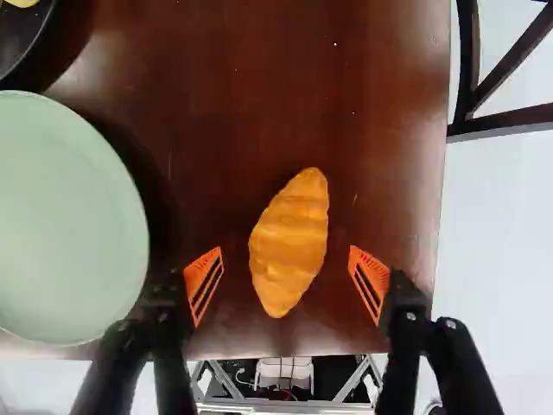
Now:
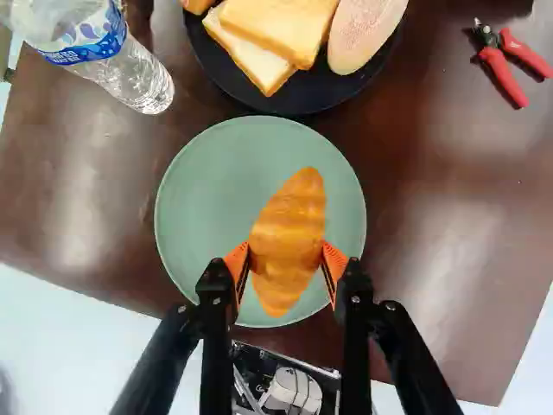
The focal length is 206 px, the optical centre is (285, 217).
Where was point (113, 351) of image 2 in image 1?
hidden
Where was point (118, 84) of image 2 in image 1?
out of view
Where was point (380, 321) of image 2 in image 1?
on the gripper
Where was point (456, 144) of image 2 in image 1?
[220, 25]
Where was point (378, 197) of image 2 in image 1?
[152, 141]
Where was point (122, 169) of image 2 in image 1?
out of view
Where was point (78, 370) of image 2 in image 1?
hidden
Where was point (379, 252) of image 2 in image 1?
[185, 210]
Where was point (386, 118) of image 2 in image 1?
[115, 31]
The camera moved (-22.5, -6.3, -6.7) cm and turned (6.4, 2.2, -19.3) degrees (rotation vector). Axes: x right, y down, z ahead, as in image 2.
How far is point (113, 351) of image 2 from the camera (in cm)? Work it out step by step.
In image 1: hidden, so can't triangulate
Depth ≈ 103.0 cm
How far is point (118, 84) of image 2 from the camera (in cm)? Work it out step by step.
In image 1: out of view, so can't triangulate
Depth ≈ 19.0 cm
